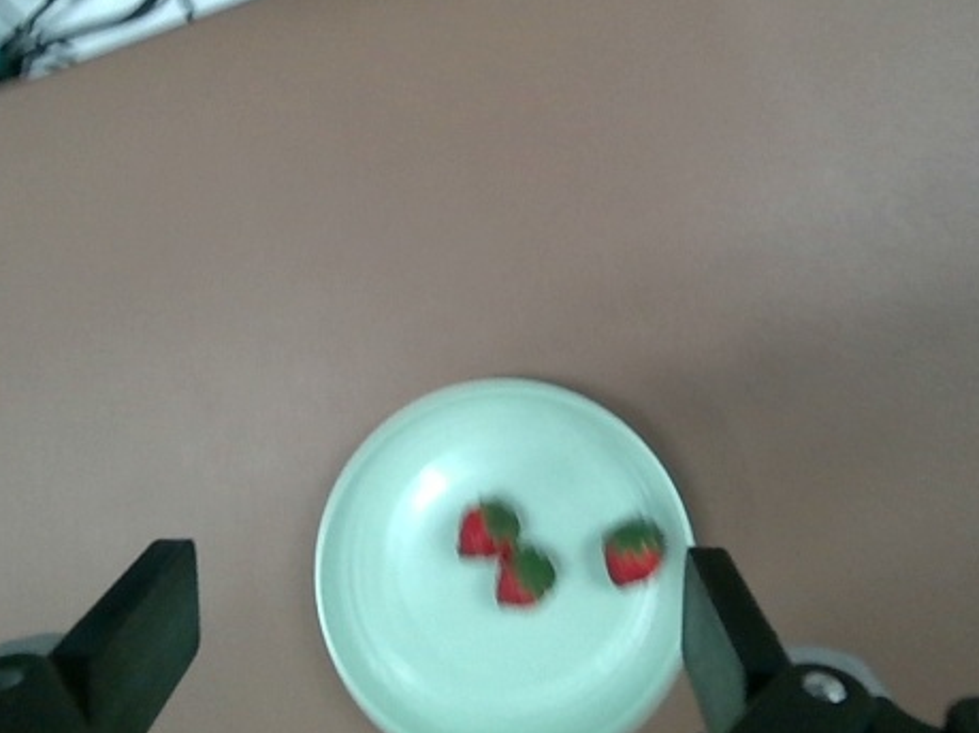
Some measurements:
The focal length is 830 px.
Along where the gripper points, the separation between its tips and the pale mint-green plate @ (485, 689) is 10.3 in.
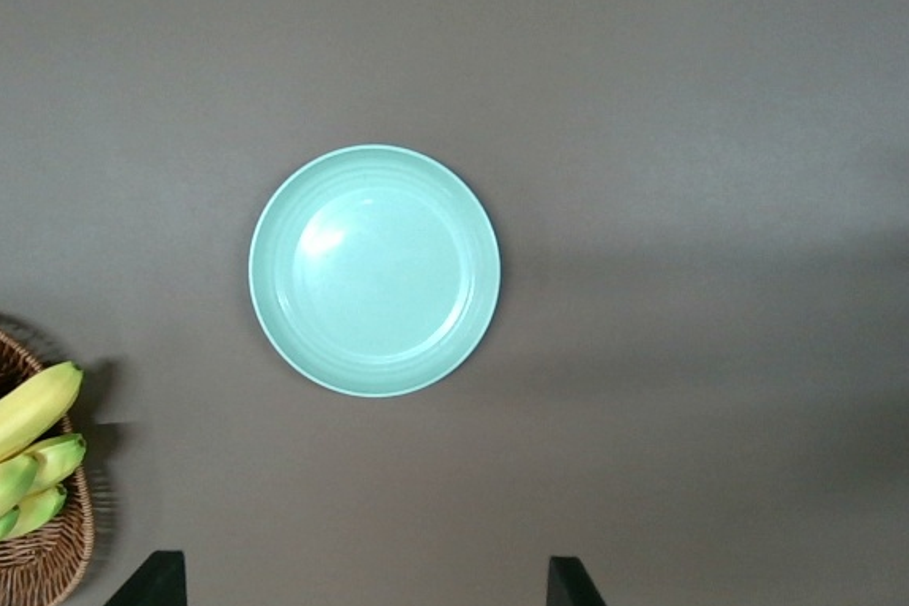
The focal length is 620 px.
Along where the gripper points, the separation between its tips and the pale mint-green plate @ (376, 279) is 13.8 in.
